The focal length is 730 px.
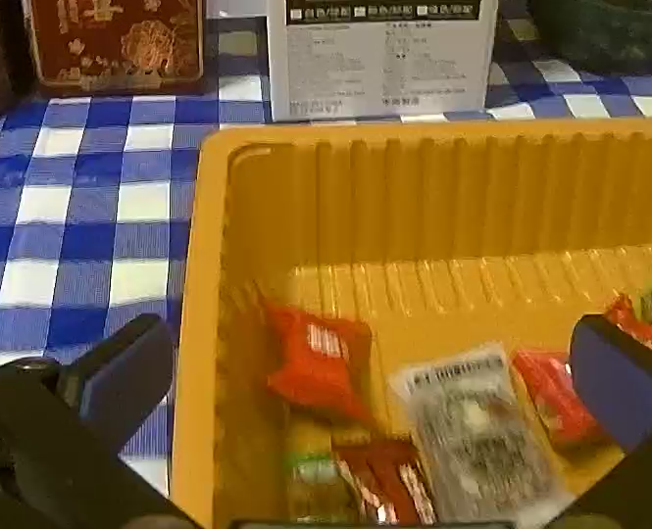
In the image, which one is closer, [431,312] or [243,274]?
[243,274]

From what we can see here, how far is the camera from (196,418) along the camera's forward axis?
0.221m

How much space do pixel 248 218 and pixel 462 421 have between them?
0.424ft

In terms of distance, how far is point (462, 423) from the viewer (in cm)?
27.0

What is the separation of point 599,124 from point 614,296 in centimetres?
8.5

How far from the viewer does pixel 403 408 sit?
0.288 m

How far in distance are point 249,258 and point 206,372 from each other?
0.088 meters

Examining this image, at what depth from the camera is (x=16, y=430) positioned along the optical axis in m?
0.082

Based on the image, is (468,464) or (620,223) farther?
(620,223)

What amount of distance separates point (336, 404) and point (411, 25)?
232 mm

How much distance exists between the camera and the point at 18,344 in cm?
30.8

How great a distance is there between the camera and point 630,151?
1.091ft

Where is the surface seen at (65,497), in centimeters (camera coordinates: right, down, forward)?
(-2.7, 2.5, 7.1)

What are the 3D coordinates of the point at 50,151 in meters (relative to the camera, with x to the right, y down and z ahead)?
(-0.161, -0.061, 0.402)

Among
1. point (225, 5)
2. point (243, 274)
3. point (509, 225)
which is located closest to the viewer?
point (243, 274)

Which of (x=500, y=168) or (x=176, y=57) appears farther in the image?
(x=176, y=57)

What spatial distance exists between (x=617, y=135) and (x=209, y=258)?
201 mm

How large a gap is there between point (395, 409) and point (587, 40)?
308mm

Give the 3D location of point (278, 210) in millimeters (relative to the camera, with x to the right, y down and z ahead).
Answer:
(-22, -25, 335)

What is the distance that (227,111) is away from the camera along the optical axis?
0.443 m

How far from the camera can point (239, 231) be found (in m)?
0.307

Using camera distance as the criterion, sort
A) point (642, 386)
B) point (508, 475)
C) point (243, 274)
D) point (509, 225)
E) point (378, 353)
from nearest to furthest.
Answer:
point (642, 386)
point (508, 475)
point (243, 274)
point (378, 353)
point (509, 225)

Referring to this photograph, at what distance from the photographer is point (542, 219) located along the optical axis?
34.9cm
